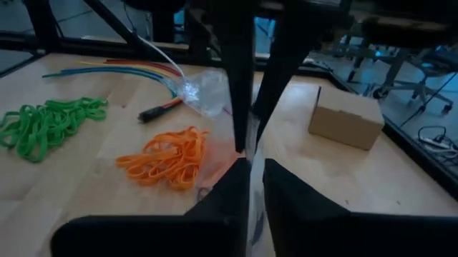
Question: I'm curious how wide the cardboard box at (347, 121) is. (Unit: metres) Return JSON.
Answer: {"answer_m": 0.104}

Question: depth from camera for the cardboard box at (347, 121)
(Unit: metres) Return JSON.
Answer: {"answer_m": 0.368}

